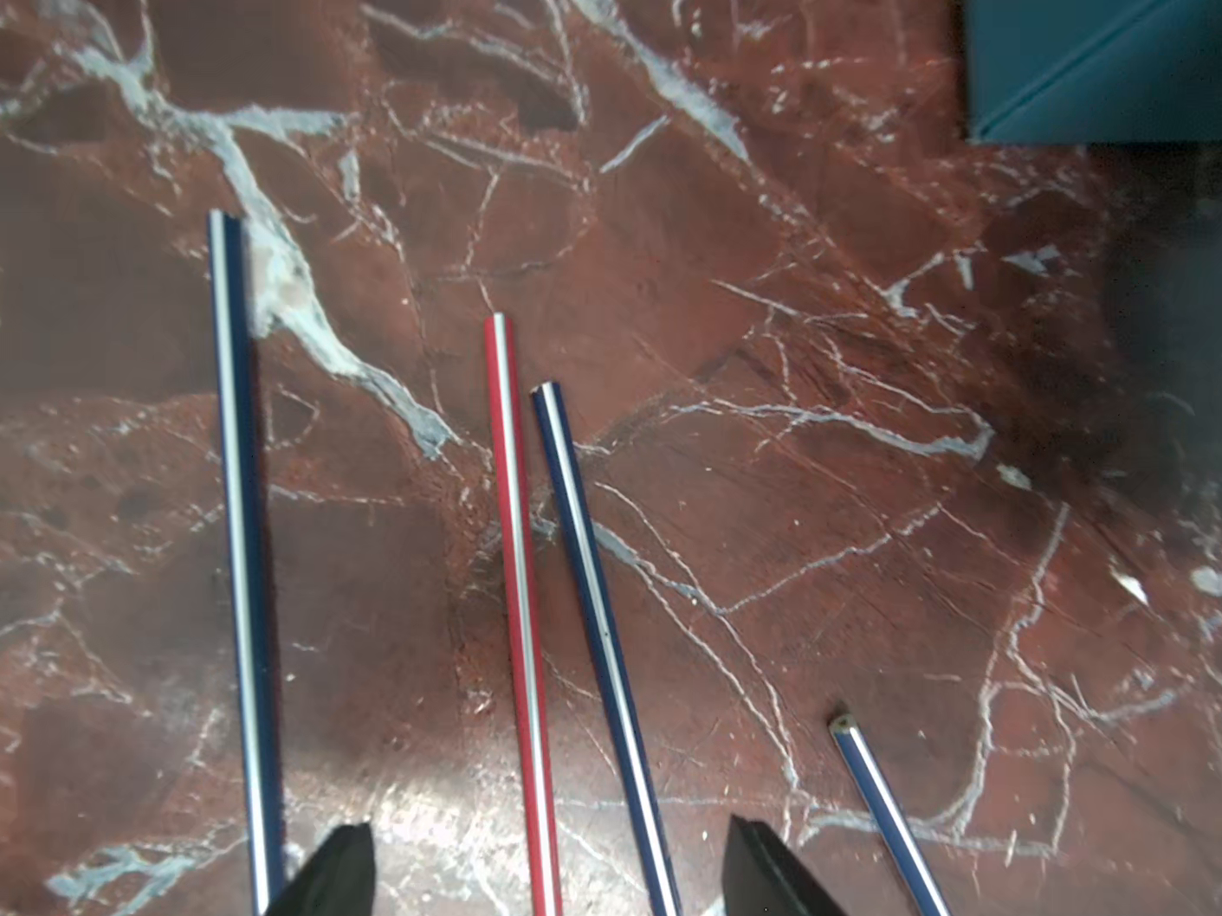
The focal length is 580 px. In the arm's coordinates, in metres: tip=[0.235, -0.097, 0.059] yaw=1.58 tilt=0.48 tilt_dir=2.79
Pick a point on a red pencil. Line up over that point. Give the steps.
Red pencil: pixel (500, 337)
Where the gripper would land: (512, 727)
Offset right in the image ≈ -0.003 m
Offset up in the image ≈ 0.090 m
Image right, in the arm's axes = (cos(yaw), sin(yaw)) = (cos(1.58), sin(1.58)) = (-0.009, 1.000)
Image up, in the arm's axes = (-sin(yaw), cos(yaw)) = (-1.000, -0.009)
Move = offset right × image right + offset up × image up = -0.003 × (-0.009, 1.000) + 0.090 × (-1.000, -0.009) = (-0.090, -0.004) m
Goal = tip + move = (0.235, -0.097) + (-0.090, -0.004) = (0.145, -0.101) m
Length of the move = √((-0.090)² + (-0.004)²) = 0.090 m
Lined up already (within 0.02 m)? 0.090 ≥ 0.02, so no
